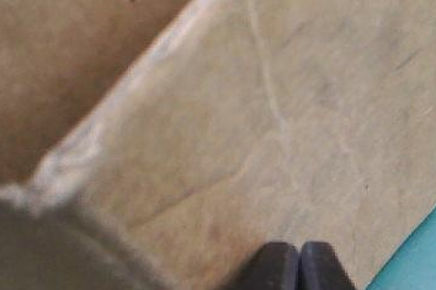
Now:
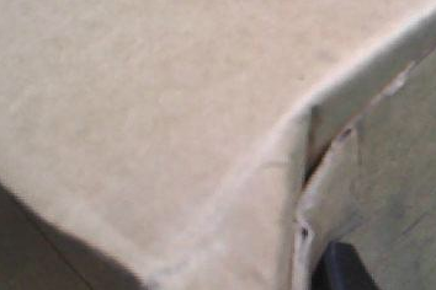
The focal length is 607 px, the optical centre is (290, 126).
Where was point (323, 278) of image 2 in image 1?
on the gripper
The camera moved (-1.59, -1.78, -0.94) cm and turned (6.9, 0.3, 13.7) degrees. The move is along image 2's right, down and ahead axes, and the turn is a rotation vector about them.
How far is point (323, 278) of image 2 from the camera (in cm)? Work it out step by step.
Same point in image 1: it moves with the camera, so can't triangulate
Depth ≈ 10.3 cm
